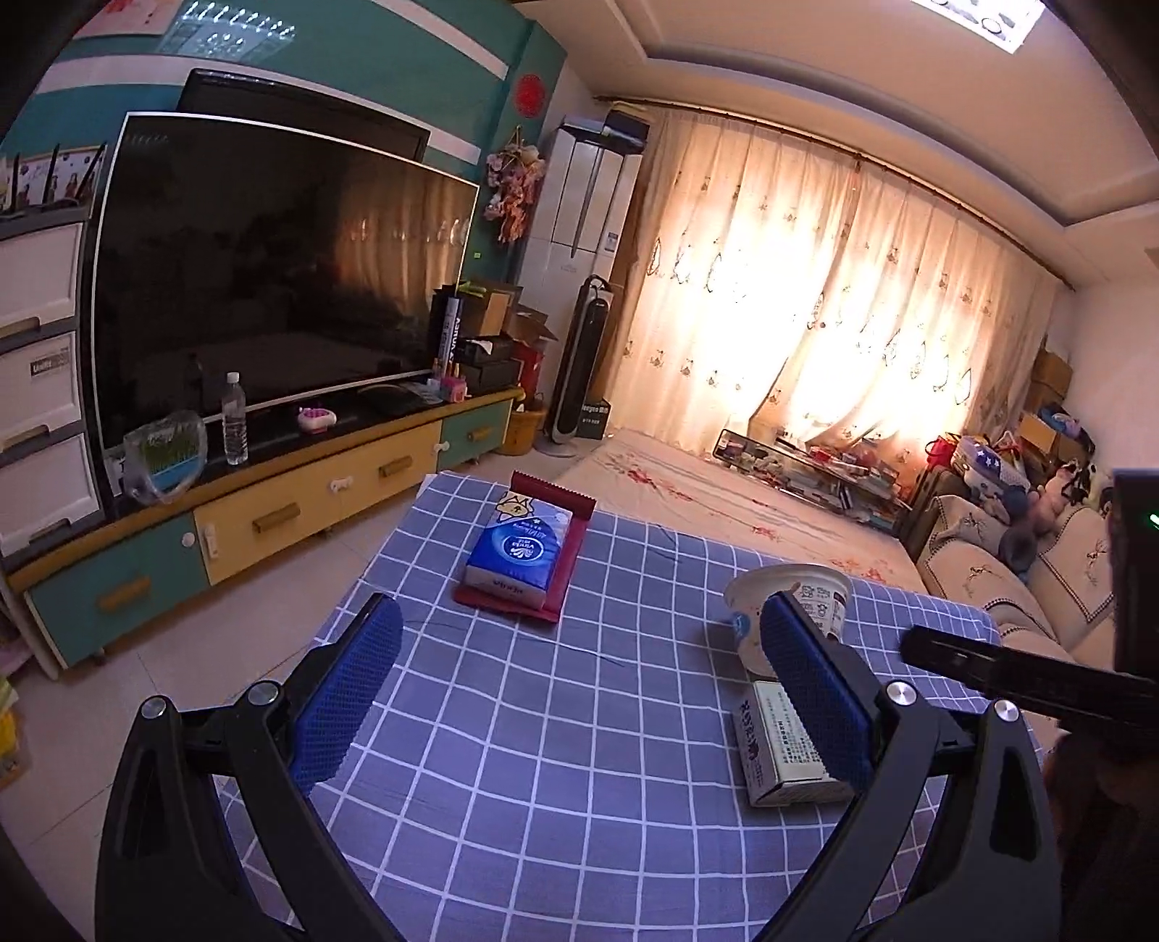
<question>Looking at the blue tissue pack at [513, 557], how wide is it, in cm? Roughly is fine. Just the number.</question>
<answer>5</answer>
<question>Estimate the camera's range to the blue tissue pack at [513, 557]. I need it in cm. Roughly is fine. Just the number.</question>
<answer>28</answer>
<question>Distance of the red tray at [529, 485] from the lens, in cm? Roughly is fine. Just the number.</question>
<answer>35</answer>
